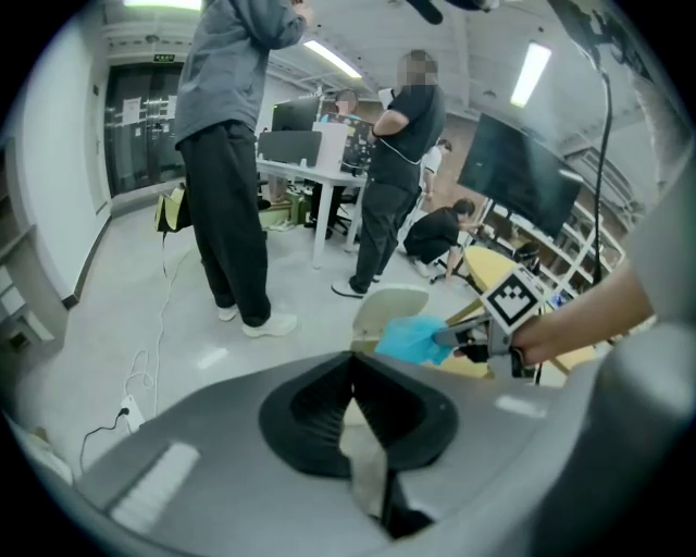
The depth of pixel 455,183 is 271.6 centimetres.
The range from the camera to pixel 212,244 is 47.6 centimetres.
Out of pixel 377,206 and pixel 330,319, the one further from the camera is pixel 330,319.
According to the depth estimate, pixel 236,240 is 47.7 centimetres from the camera.
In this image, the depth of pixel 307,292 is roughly 113.3 centimetres.
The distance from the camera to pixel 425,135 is 63.3 centimetres.
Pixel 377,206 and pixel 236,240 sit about 68.4 centimetres from each other.
